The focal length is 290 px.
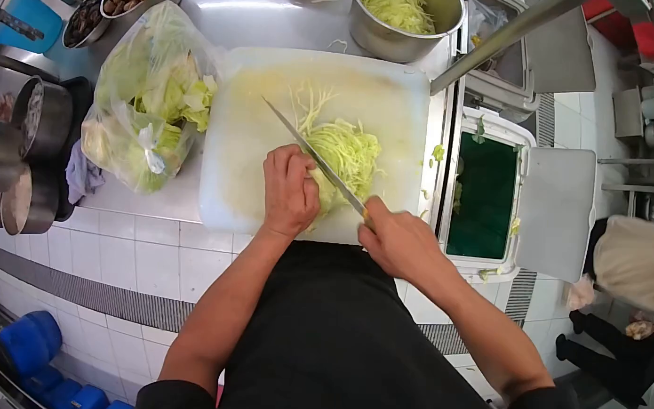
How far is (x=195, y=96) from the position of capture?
457 mm

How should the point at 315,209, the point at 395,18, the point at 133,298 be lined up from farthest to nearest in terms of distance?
1. the point at 133,298
2. the point at 395,18
3. the point at 315,209

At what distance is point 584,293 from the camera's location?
4.236 ft

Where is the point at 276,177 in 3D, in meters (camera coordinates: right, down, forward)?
(-0.072, -0.038, 0.408)

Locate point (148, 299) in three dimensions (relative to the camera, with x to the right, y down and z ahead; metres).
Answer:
(-1.054, 0.514, 1.387)

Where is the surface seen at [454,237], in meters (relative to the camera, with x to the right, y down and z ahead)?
(0.449, 0.112, 0.952)

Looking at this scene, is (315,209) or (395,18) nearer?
(315,209)

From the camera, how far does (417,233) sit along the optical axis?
13.77 inches

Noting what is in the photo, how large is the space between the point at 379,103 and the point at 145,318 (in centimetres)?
168.2

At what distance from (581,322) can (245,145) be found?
2398 millimetres

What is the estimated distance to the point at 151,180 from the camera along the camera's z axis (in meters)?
0.428

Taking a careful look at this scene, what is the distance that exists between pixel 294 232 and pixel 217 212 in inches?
6.48

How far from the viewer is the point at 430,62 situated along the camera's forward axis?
0.518 metres

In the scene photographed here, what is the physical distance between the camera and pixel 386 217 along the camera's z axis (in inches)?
14.44

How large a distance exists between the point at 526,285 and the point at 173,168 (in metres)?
1.940

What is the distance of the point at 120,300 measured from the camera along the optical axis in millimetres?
1361

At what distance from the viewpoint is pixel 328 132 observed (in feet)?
1.535

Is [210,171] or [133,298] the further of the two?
[133,298]

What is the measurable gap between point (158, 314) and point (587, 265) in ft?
6.797

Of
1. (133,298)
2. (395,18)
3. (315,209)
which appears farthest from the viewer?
(133,298)

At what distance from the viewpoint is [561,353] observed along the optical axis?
4.784 feet

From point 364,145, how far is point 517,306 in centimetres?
174.1
